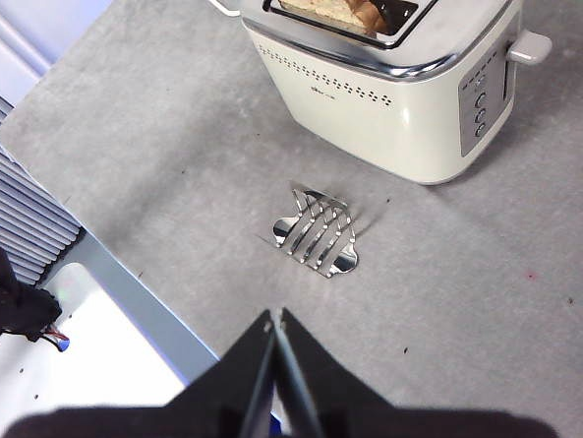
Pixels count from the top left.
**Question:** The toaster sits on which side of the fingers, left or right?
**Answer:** right

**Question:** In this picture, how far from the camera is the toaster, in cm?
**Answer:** 34.8

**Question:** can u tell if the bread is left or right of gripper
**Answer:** right

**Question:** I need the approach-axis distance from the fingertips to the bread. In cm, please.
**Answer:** 29.2

